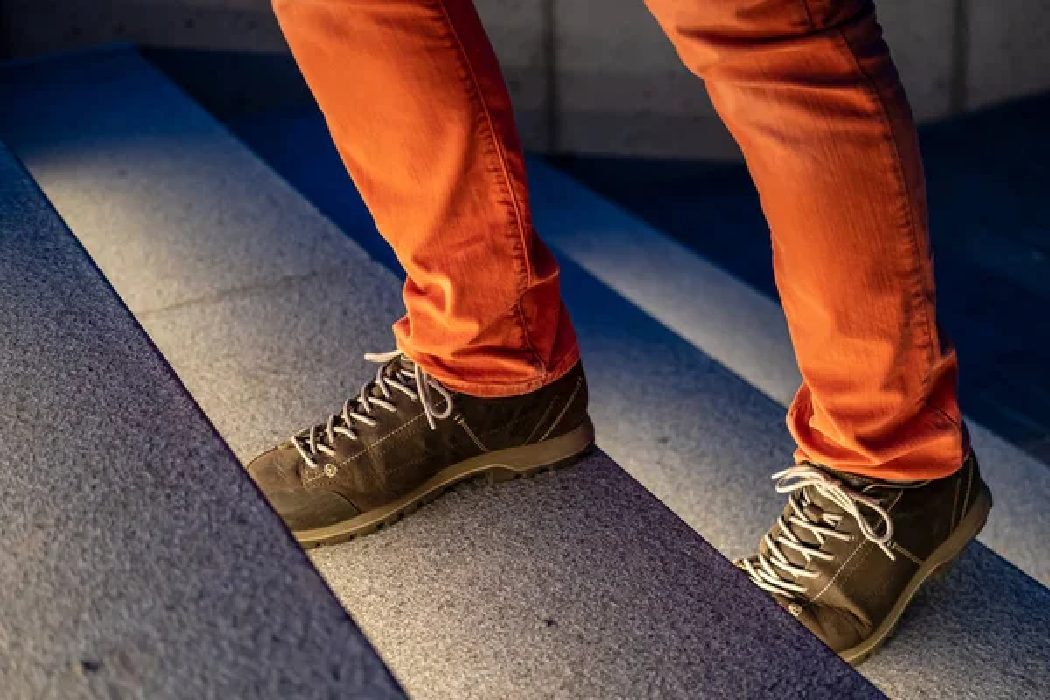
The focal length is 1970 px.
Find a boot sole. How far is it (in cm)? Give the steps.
Pixel: (457, 475)
Endpoints: (300, 541), (594, 433)
Apparent size = √((594 − 300)² + (541 − 433)²) = 313 px
Physical size ≈ 25.9 cm
Depth = focal length × physical size ÷ apparent size = 1970 × 25.9 ÷ 313 = 163.0 cm
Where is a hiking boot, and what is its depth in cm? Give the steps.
Pixel: (413, 450)
Endpoints: (263, 489), (585, 405)
Apparent size = √((585 − 263)² + (489 − 405)²) = 333 px
Physical size ≈ 27.1 cm
Depth = focal length × physical size ÷ apparent size = 1970 × 27.1 ÷ 333 = 160.3 cm
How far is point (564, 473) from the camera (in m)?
1.647
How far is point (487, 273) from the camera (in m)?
1.542
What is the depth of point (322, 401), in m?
1.819
